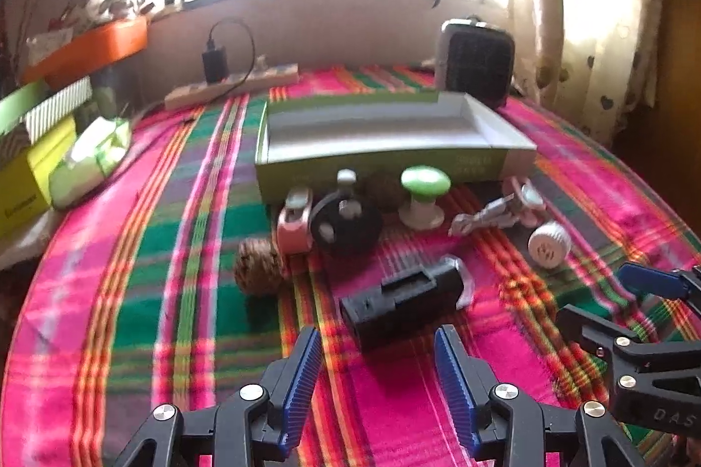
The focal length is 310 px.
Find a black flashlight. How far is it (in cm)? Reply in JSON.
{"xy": [402, 302], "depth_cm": 13.8}
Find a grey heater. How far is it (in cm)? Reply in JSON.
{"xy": [476, 59], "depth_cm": 35.6}
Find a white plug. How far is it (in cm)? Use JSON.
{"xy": [550, 243], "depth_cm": 17.7}
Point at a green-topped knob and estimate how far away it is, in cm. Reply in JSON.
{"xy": [423, 195], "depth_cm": 19.1}
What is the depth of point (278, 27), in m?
0.50
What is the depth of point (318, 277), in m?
0.17
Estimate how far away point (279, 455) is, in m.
0.06
